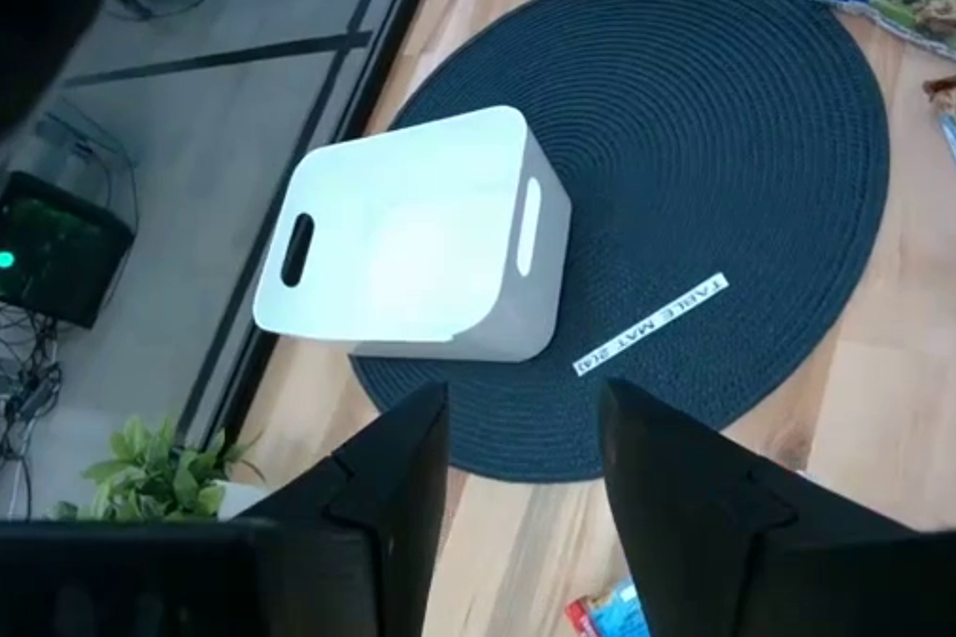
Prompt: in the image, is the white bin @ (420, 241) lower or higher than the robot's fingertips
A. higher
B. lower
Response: A. higher

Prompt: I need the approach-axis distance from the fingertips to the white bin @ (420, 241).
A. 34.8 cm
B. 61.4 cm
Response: A. 34.8 cm

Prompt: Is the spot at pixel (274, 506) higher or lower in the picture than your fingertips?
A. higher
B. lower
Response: B. lower

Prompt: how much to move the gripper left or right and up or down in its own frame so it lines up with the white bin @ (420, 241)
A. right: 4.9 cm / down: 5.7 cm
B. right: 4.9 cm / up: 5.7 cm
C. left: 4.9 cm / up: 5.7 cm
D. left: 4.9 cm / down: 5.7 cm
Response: D. left: 4.9 cm / down: 5.7 cm

